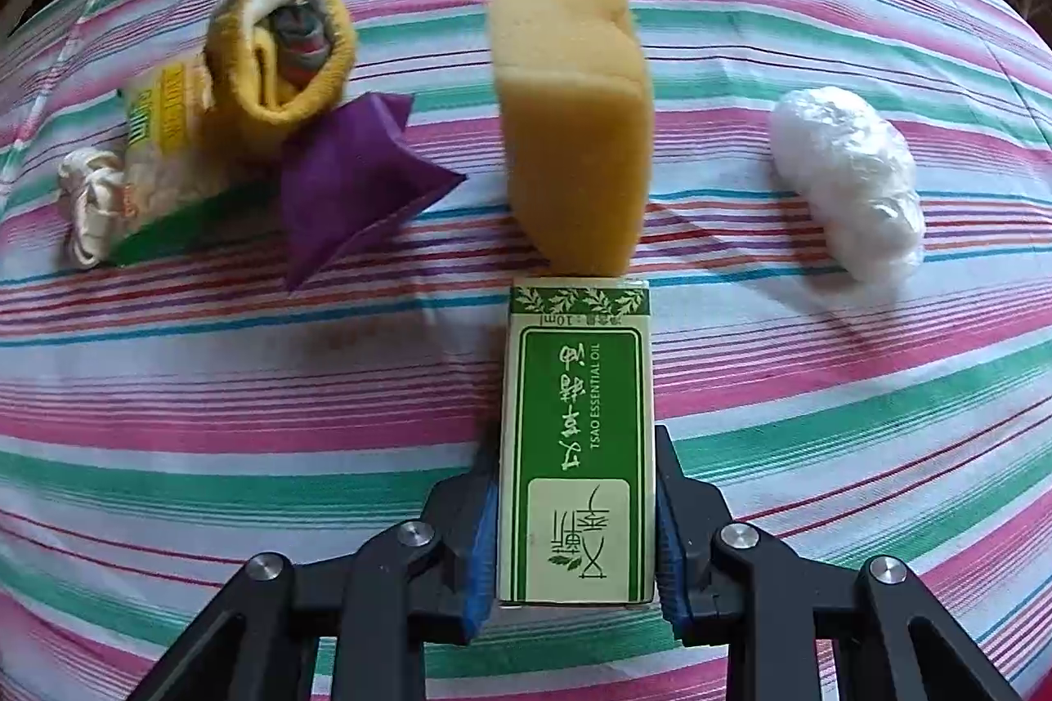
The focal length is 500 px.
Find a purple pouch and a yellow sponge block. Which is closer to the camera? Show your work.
Purple pouch: at (352, 179), depth ≈ 11.7 cm
Yellow sponge block: at (575, 91), depth ≈ 9.4 cm
Comparison: 9.4 < 11.7
Closer: yellow sponge block
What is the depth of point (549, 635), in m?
0.11
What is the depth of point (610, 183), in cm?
11.4
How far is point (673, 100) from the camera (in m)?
0.18
